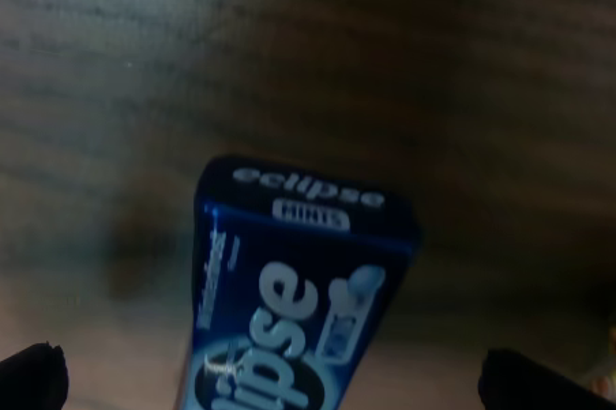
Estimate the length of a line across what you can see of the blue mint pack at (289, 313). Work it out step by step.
Actual size ≈ 3.3 cm
Edge pixels: (193, 302), (378, 324)
Size in pixels = √((378 − 193)² + (324 − 302)²) = 186 px
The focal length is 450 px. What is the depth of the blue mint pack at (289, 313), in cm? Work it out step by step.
Distance from the camera = focal length × actual size / size in pixels = 450 × 3.3 / 186 = 8.0 cm
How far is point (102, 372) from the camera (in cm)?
12.4
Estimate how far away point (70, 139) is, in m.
0.093
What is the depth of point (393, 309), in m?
0.108
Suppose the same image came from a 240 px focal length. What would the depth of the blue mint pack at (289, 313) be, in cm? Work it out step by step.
Distance from the camera = focal length × actual size / size in pixels = 240 × 3.3 / 186 = 4.3 cm
